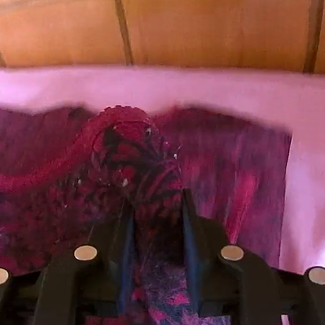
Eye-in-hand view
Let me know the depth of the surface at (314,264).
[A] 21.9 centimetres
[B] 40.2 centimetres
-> [A] 21.9 centimetres
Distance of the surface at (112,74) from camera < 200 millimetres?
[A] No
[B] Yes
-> [A] No
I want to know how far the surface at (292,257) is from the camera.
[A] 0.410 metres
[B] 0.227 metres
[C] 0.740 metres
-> [B] 0.227 metres
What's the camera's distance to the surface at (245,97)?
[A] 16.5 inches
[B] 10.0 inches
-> [A] 16.5 inches
